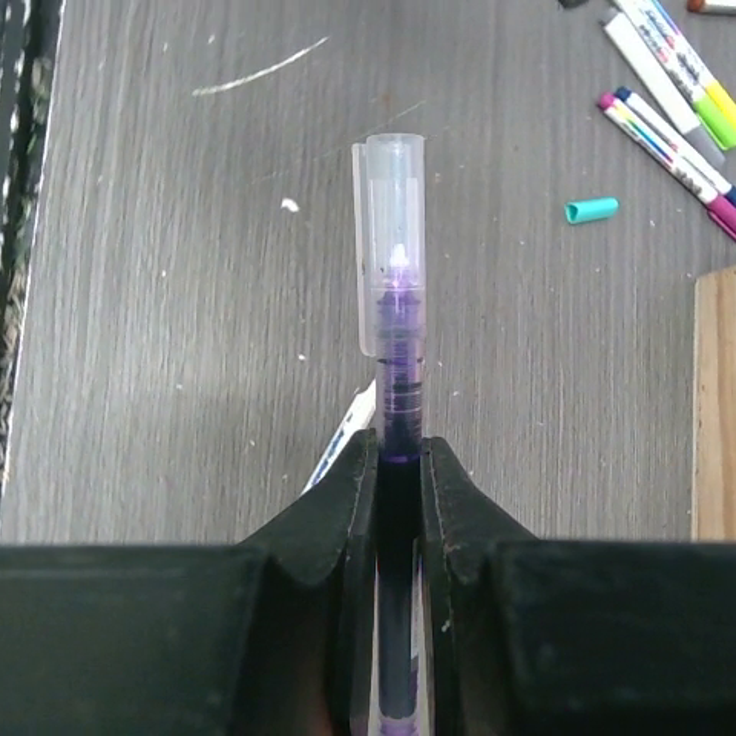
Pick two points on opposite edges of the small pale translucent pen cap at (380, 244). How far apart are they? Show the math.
Physical size ≈ 1.3 cm
Opposite edges: (357, 245), (424, 244)
Size in the image = √((424 - 357)² + (245 - 244)²) = 67 px
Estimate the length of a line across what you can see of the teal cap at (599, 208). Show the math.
Physical size ≈ 3.2 cm
Opposite edges: (566, 214), (618, 205)
Size in the image = √((618 - 566)² + (214 - 205)²) = 53 px
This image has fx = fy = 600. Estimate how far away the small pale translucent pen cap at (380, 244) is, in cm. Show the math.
Distance = focal length · physical size / size in the image = 600 · 1.3 / 67 = 11.6 cm
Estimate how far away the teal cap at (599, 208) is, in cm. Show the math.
Distance = focal length · physical size / size in the image = 600 · 3.2 / 53 = 36.2 cm
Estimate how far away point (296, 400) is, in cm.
30.8
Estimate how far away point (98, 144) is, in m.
0.287
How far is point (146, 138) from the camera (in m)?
0.294
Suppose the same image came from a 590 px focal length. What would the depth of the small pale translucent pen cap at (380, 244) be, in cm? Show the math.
Distance = focal length · physical size / size in the image = 590 · 1.3 / 67 = 11.4 cm
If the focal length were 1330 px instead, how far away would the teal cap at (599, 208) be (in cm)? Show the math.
Distance = focal length · physical size / size in the image = 1330 · 3.2 / 53 = 80.3 cm
